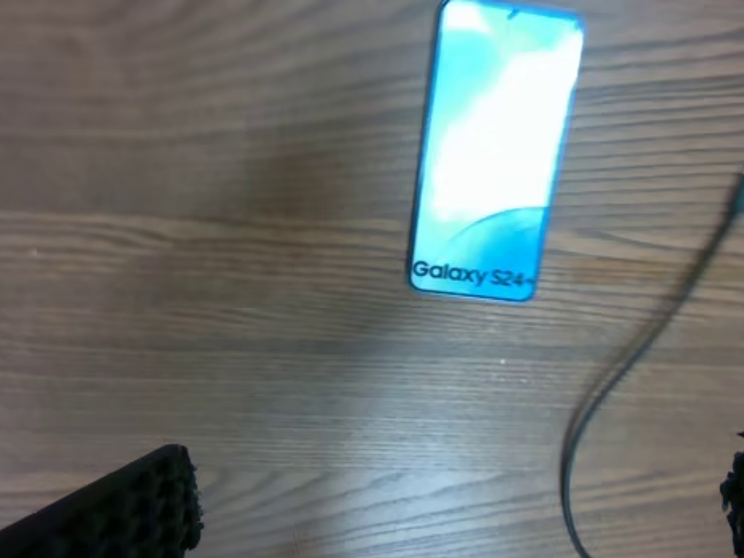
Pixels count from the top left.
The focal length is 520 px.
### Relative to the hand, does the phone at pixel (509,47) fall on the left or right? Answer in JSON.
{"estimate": "right"}

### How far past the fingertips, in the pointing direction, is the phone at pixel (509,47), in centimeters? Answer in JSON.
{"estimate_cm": 22.9}

